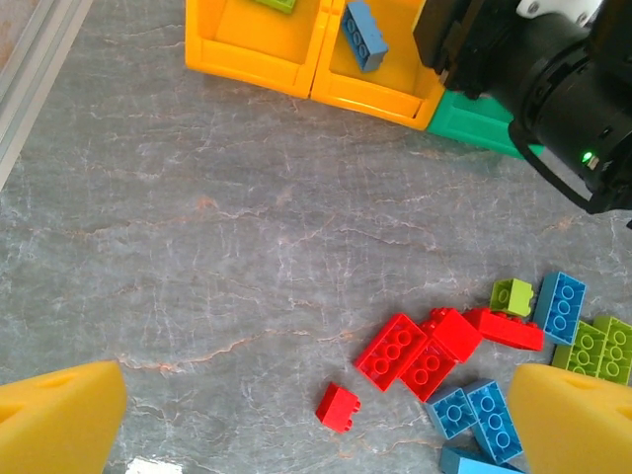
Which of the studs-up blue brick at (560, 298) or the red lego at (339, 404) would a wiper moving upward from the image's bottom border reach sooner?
the red lego
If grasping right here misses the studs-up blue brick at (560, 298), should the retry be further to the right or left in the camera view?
right
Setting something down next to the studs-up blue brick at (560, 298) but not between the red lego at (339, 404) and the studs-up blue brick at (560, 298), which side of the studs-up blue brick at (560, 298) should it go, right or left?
right
